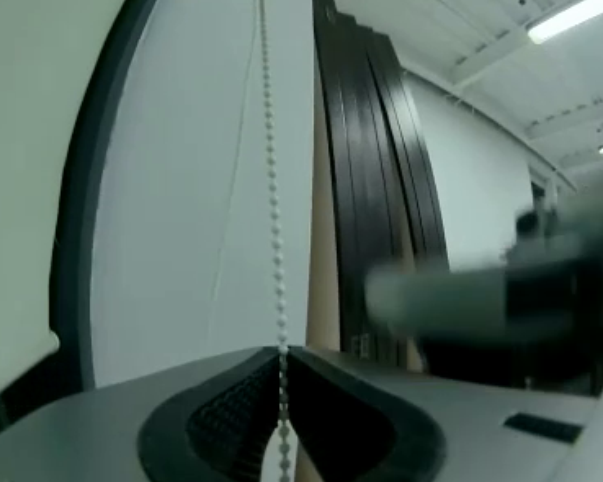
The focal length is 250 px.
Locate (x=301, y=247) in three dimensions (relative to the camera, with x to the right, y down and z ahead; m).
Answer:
(0.000, 0.008, 0.302)

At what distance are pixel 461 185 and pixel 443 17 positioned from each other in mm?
1677

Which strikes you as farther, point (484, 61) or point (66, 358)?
point (484, 61)

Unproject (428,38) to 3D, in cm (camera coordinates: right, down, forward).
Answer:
(126.8, -189.7, 179.4)

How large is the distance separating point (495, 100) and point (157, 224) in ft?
12.837

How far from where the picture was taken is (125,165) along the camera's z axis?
8.73 inches

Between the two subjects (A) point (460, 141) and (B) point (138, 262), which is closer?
(B) point (138, 262)

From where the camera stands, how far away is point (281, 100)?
301 mm

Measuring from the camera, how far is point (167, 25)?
23.5 cm

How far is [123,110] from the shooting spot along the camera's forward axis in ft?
0.711

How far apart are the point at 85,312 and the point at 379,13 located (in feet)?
8.507

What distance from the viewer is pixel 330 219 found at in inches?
15.55

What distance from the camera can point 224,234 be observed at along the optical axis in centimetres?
27.2

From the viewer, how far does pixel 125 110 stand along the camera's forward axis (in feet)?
0.714

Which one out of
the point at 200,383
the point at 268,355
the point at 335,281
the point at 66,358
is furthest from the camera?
the point at 335,281

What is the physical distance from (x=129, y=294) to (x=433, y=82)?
3.223 m

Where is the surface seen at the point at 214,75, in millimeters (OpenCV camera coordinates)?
(-109, -214, 266)

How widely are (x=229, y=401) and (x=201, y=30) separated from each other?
409 millimetres

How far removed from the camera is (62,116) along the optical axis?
14.5 centimetres

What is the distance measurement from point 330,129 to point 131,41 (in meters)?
0.332

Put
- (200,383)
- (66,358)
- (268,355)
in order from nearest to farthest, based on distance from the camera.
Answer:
(200,383), (268,355), (66,358)

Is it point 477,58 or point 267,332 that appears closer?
point 267,332

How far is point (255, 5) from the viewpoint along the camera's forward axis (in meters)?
0.289
